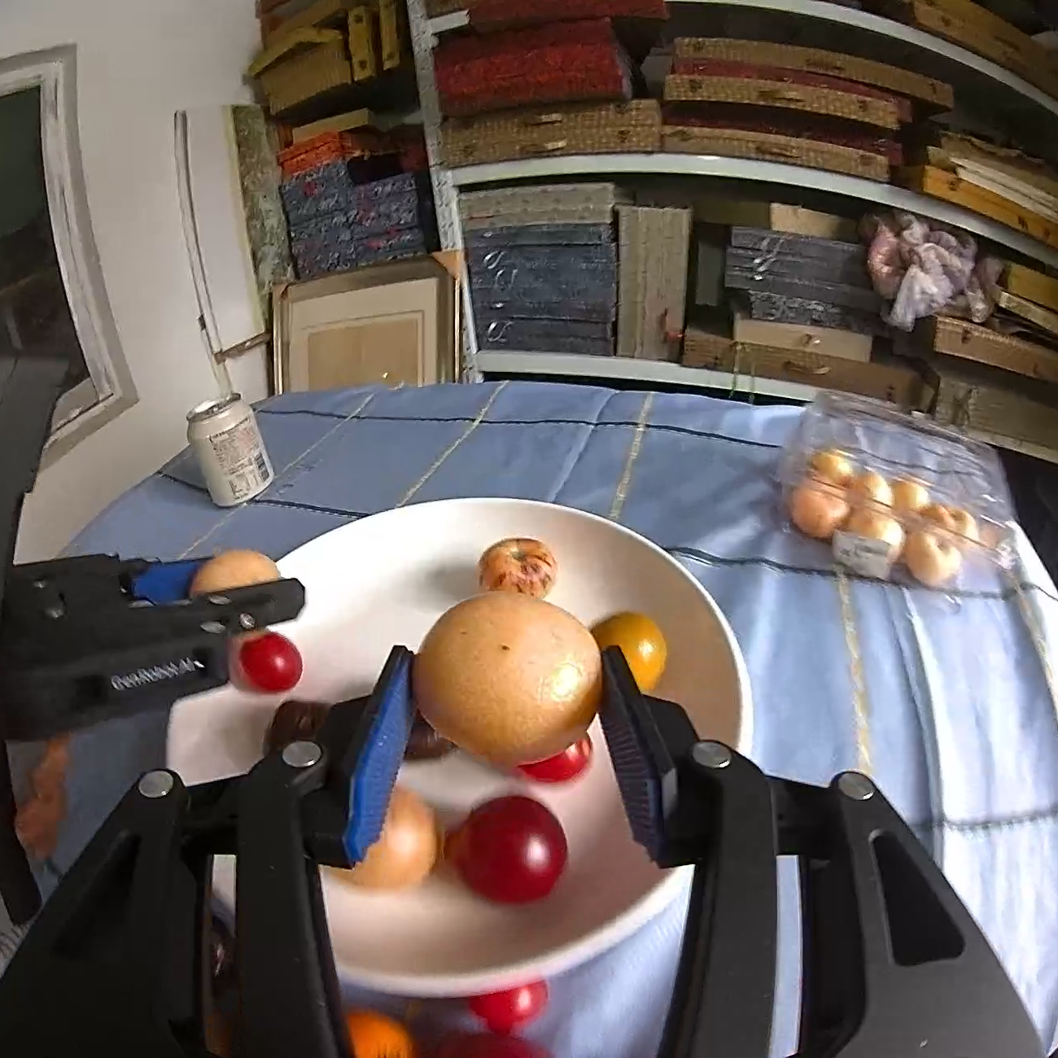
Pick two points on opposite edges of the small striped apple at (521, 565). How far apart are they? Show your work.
Real size ≈ 4.0 cm
Edges: (479, 560), (557, 571)
Apparent size = sqrt((557 - 479)^2 + (571 - 560)^2) = 79 px
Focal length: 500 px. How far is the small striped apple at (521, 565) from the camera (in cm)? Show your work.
Depth = focal length * real size / apparent size = 500 * 4.0 / 79 = 25.3 cm
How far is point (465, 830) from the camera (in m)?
0.14
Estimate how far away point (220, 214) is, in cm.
108.8
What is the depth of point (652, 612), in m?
0.23
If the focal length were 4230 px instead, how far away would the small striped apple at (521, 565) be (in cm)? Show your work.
Depth = focal length * real size / apparent size = 4230 * 4.0 / 79 = 214.2 cm
